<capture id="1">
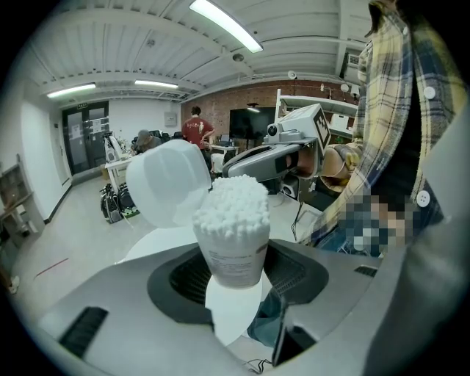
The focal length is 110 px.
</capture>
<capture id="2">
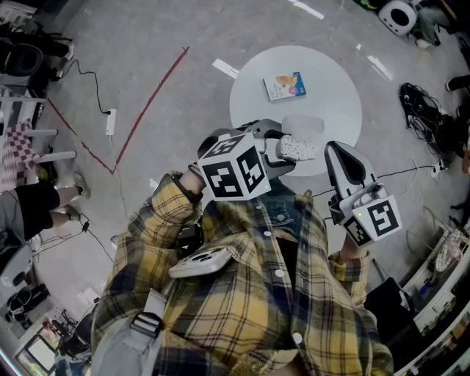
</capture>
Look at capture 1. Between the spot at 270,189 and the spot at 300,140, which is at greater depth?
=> spot at 270,189
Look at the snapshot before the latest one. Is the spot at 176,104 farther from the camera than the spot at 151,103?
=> Yes.
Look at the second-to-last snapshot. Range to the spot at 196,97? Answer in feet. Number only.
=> 10.9
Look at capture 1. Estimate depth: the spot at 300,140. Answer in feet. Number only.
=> 0.5
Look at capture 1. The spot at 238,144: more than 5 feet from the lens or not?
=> Yes.
